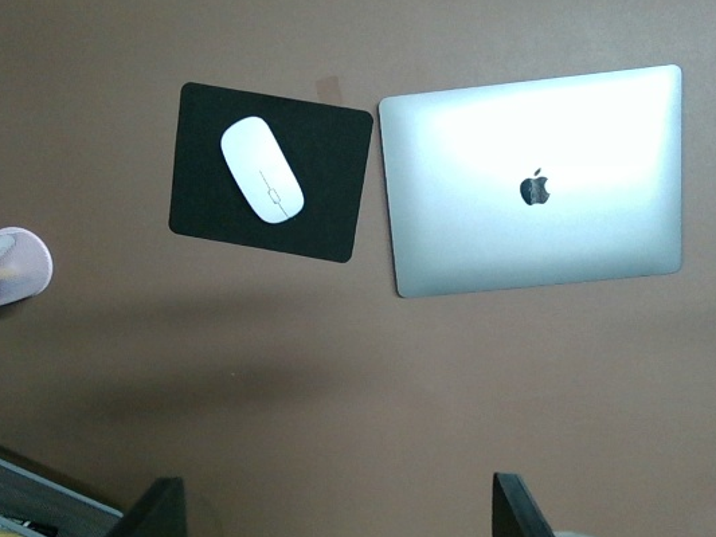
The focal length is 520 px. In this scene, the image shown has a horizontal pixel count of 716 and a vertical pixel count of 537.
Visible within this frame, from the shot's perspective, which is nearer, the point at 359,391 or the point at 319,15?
the point at 319,15

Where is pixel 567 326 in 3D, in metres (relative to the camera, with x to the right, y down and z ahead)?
(0.232, 0.065, 0.564)

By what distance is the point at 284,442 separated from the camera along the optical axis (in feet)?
2.017

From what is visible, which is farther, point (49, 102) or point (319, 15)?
point (49, 102)

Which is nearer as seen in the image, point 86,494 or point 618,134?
point 618,134

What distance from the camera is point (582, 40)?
1.704ft

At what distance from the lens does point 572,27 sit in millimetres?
519

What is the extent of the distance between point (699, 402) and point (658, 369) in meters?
0.061

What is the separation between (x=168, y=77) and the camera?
1.843 feet

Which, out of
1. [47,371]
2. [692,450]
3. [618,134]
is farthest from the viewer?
[47,371]

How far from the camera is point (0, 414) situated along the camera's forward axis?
0.642 metres

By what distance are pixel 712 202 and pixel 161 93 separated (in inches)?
23.25

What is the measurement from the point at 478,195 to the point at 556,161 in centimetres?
8.6

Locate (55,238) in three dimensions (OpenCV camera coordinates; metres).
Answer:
(-0.343, -0.034, 0.601)

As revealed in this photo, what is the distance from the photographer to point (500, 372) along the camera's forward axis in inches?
22.77

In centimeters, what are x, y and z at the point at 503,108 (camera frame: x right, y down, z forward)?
(14.8, -16.3, 53.0)

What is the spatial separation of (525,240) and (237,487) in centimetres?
44.9

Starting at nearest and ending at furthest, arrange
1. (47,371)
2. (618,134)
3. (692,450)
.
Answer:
(618,134)
(692,450)
(47,371)

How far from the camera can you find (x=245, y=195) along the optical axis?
552mm

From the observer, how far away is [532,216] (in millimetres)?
543

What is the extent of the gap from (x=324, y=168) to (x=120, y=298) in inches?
11.04

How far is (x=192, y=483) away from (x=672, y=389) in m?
0.575

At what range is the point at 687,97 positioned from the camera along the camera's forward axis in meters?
0.518
